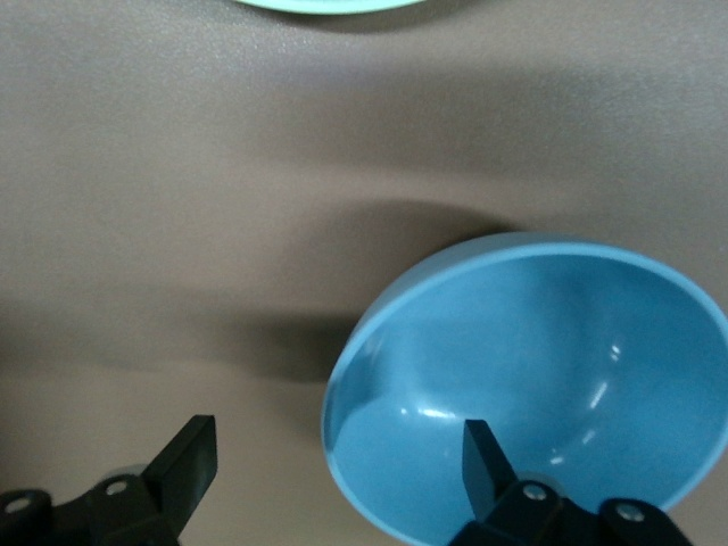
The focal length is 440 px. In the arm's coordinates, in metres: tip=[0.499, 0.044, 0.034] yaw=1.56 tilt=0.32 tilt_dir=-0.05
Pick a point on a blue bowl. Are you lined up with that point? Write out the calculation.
Blue bowl: pixel (580, 346)
Where the gripper would land: (339, 444)
Gap right in the image: about 0.099 m
Gap up in the image: about 0.021 m
Image right, in the arm's axes = (cos(yaw), sin(yaw)) = (cos(1.56), sin(1.56)) = (0.011, 1.000)
Image up, in the arm's axes = (-sin(yaw), cos(yaw)) = (-1.000, 0.011)
Move = gap right * image right + gap up * image up = 0.099 * (0.011, 1.000) + 0.021 * (-1.000, 0.011) = (-0.020, 0.099) m
New position = tip + move = (0.499, 0.044) + (-0.020, 0.099) = (0.479, 0.143) m
Distance to move = sqrt((-0.020)^2 + 0.099^2) = 0.101 m
Lined up (within 0.02 m)? 0.101 >= 0.02, so no
